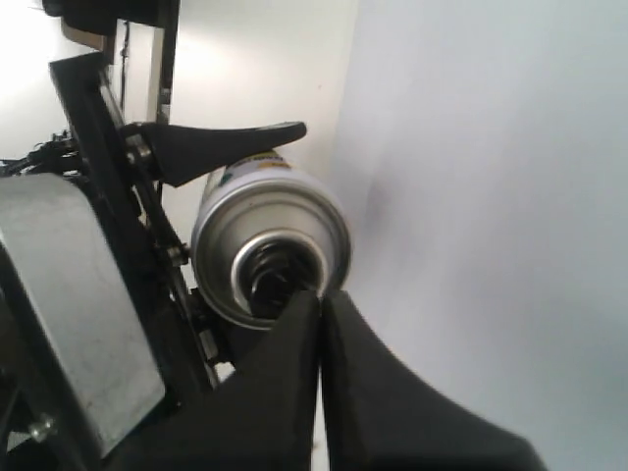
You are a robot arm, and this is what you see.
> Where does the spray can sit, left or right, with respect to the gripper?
left
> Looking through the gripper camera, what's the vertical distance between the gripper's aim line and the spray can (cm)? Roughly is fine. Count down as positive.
-2
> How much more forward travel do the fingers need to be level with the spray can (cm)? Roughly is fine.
5
